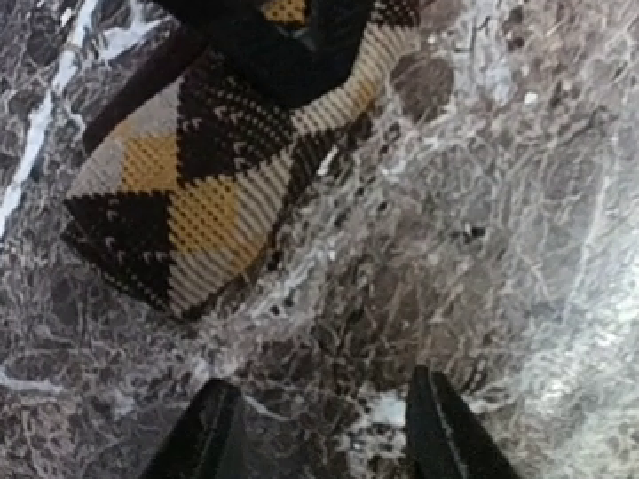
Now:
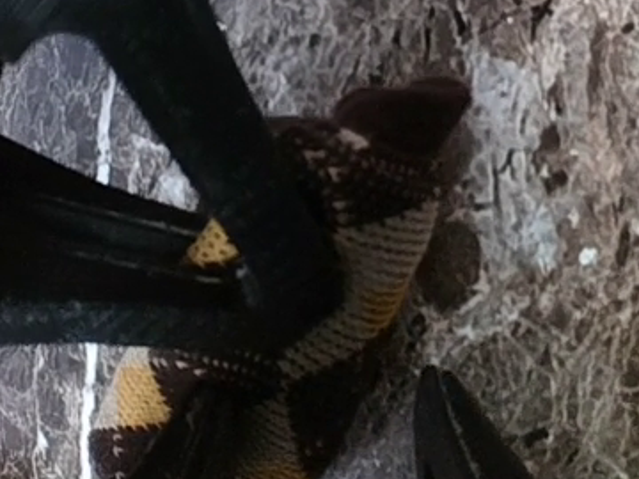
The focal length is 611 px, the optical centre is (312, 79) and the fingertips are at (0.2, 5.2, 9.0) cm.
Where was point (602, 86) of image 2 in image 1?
out of view
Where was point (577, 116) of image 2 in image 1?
[537, 6]
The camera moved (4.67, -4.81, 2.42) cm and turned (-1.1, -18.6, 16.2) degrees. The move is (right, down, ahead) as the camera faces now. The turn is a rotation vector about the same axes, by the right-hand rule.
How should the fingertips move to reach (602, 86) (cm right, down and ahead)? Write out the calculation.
Match in image 1: out of view, so can't triangulate
Depth ~ 9.3 cm
Right of the camera ~ 4.8 cm
Down from the camera ~ 0.1 cm
Offset = (right, down, depth) - fingertips = (4.8, 0.1, 9.3) - (0.2, 5.2, 9.0) = (4.6, -5.1, 0.3) cm
If I closed now, would that point be between the fingertips? no
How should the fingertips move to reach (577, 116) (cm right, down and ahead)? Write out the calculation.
Match in image 1: (537, 6)
Lens distortion: significant, but it mostly cancels in the depth
With the camera's turn undone = (537, 6) rotated by (1.1, 18.6, -16.2) degrees = (761, -125)
Shift in y = -125 - 116 = -241 px
Pixels from centre = -125 - 79 = -204 px
Depth = (focal length * move down - pixels from centre * move ahead) / shift = (611 * (-4.81) - (-204) * 2.42) / (-241) = (-2938.91 - (-493.68)) / (-241) = -2445.23 / (-241) = 10.1 cm
Right of the camera ~ 4.7 cm
Down from the camera ~ 0.7 cm
Offset = (right, down, depth) - fingertips = (4.7, 0.7, 10.1) - (0.2, 5.2, 9.0) = (4.5, -4.5, 1.1) cm
If I closed now, would that point be between the fingertips? no
